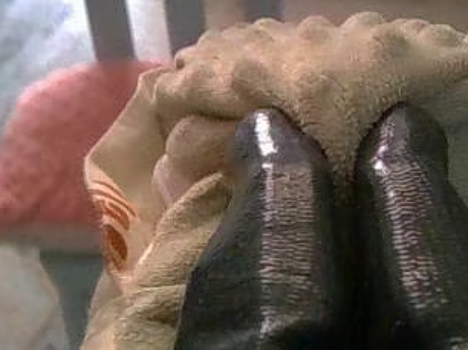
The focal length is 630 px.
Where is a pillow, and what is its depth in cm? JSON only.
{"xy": [31, 200], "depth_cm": 52.9}
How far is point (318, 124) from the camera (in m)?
0.092
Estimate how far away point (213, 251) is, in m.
0.067
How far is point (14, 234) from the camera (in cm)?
54.2
